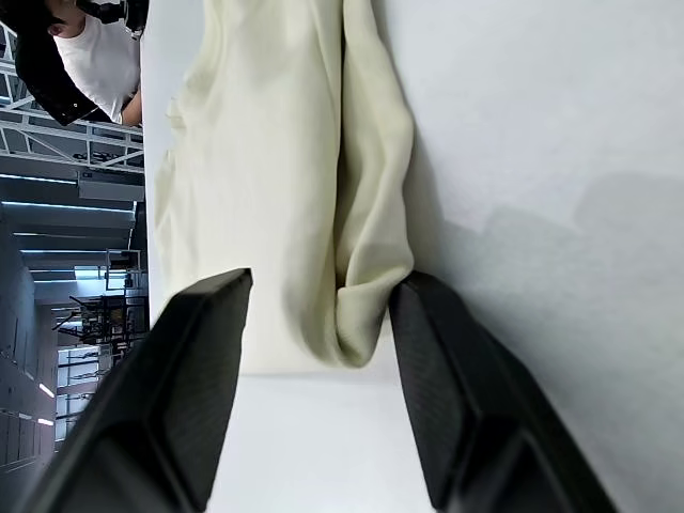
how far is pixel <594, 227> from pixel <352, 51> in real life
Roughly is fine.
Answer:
3 inches
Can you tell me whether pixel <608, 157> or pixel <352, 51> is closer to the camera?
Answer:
pixel <608, 157>
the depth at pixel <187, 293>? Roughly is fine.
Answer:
3 inches
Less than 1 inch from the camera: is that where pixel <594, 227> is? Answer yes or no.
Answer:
no
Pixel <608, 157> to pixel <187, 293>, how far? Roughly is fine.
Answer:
3 inches
